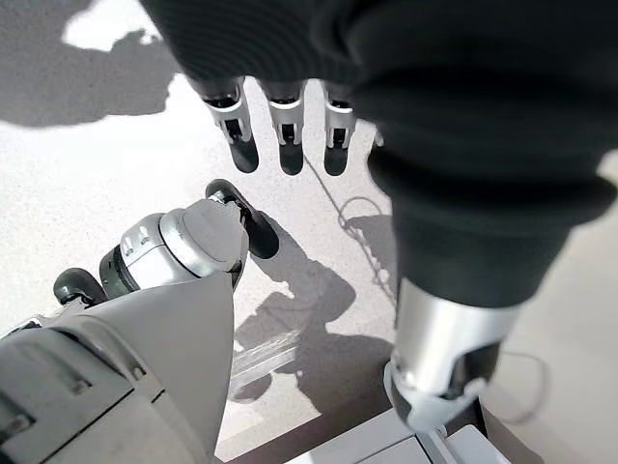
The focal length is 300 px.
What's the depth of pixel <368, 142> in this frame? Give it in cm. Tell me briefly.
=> 64.8 cm.
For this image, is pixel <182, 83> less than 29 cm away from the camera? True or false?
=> False.
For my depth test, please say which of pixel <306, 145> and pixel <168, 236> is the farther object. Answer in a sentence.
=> Pixel <306, 145> sits farther back.
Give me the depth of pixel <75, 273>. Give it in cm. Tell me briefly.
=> 58.6 cm or so.
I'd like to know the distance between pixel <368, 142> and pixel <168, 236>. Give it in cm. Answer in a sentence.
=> I get 52.2 cm.
